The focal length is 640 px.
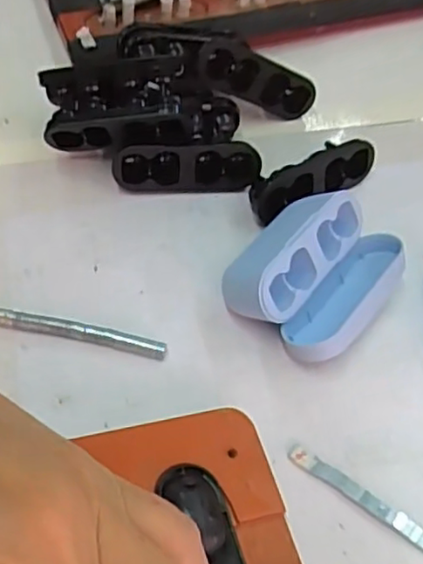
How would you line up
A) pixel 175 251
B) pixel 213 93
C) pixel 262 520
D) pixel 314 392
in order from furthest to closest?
pixel 213 93, pixel 175 251, pixel 314 392, pixel 262 520

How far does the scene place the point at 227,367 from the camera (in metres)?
0.24

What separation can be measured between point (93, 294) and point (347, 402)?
0.339ft

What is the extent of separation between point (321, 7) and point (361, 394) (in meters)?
0.22

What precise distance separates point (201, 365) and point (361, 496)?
0.07m

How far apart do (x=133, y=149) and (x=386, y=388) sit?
138 mm

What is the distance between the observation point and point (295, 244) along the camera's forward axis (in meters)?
0.23

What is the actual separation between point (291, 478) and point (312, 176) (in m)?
0.13

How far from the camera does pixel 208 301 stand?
25.2 centimetres

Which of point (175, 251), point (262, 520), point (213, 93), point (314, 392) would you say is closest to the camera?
point (262, 520)

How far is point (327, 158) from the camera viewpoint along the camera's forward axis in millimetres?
284

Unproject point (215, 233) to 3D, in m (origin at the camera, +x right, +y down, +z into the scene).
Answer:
(0.001, -0.020, 0.275)

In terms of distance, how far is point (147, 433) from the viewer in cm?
20.5

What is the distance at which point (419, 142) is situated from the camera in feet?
1.04

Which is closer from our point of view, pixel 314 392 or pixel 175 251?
pixel 314 392

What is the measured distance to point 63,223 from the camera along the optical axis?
272mm

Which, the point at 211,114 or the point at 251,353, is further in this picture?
the point at 211,114

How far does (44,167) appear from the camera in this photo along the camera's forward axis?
0.950 ft

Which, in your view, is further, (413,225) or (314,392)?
(413,225)

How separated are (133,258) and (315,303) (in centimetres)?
7.5

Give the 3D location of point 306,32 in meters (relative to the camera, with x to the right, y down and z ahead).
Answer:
(0.050, -0.131, 0.353)

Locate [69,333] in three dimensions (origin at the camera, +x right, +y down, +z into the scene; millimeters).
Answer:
(-53, 19, 237)

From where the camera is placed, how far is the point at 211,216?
0.28 meters
